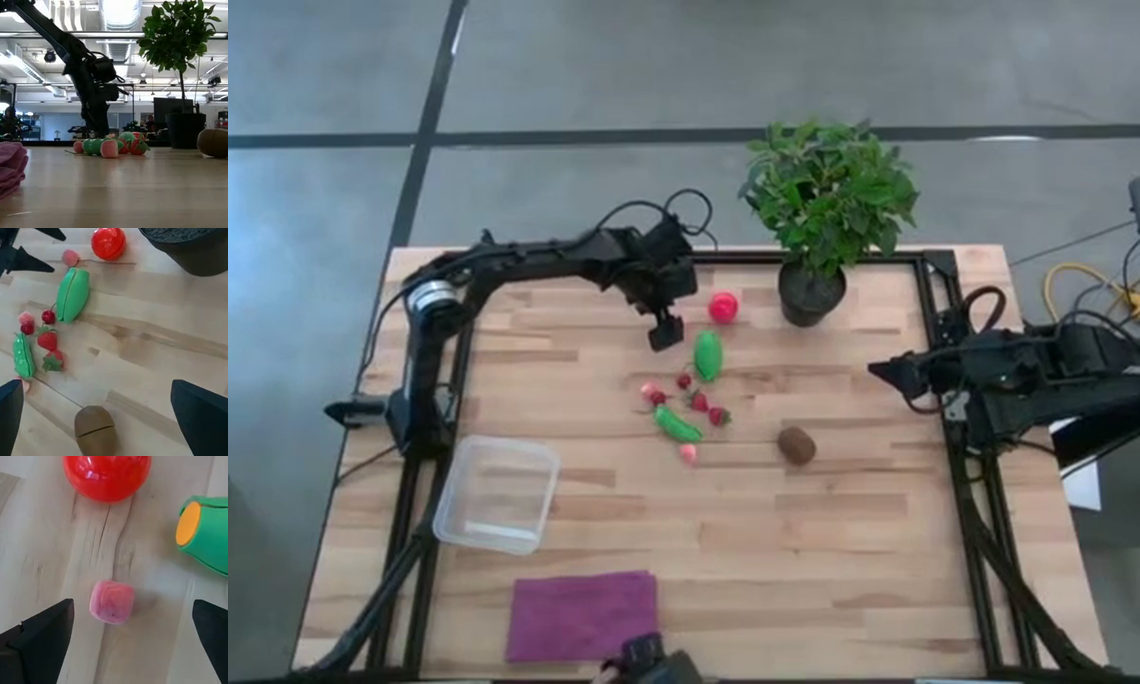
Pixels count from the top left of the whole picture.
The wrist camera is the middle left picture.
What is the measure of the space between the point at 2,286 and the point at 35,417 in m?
0.350

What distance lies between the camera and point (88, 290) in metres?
0.404

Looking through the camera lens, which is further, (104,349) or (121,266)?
(121,266)

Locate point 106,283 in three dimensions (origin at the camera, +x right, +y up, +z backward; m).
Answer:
(-0.014, 0.094, -0.405)

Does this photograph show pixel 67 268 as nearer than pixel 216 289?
No

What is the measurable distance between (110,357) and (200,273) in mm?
157

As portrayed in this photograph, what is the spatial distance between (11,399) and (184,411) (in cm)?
6.6

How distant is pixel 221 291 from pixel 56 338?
25.8cm

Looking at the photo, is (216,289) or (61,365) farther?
(61,365)

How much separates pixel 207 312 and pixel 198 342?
3.8 centimetres

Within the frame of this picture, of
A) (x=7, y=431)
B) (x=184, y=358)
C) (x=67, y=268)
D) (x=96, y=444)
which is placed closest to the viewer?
(x=7, y=431)

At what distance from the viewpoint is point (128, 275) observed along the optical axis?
0.386 m

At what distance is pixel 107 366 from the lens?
35.3 centimetres

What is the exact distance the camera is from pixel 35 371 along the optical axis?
423mm

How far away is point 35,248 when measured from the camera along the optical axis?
55.0cm

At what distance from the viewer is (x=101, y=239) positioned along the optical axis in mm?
383

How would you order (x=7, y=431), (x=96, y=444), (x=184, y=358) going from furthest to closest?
(x=184, y=358)
(x=96, y=444)
(x=7, y=431)

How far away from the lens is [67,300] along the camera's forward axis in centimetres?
38.2

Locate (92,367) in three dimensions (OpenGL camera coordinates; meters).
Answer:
(-0.033, -0.038, -0.367)

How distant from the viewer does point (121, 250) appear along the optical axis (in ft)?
1.285

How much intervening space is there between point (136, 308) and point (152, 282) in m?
0.043

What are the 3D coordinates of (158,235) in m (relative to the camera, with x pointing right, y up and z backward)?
(0.046, 0.112, -0.272)

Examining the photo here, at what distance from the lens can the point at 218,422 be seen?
8.3 centimetres
